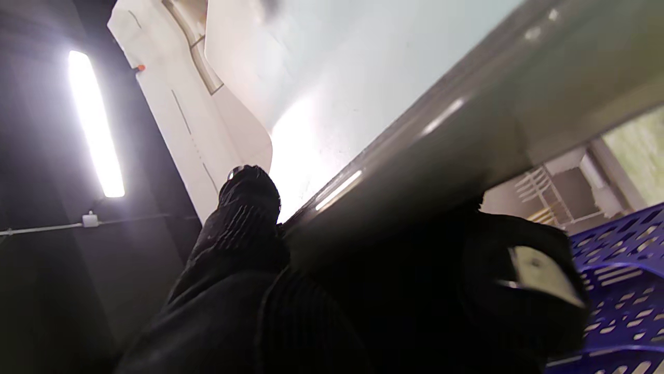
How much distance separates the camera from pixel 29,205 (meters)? Approximately 1.711 m.
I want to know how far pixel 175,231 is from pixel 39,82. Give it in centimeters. Approximately 151.7 cm.
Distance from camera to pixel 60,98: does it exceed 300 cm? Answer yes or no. No.
